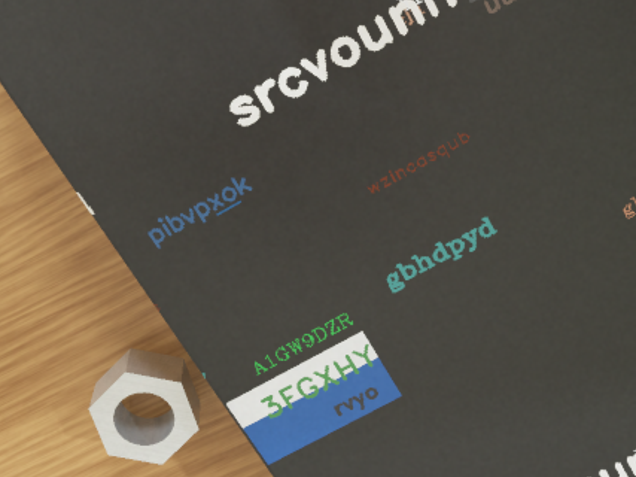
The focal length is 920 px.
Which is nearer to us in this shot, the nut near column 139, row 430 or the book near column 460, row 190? The book
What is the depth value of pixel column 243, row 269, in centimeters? About 20.8 cm
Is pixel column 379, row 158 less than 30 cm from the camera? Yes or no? Yes
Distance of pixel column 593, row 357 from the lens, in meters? About 0.224 m
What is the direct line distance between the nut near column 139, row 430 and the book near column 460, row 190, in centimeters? About 11.3 cm
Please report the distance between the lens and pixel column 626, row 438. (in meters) About 0.233 m
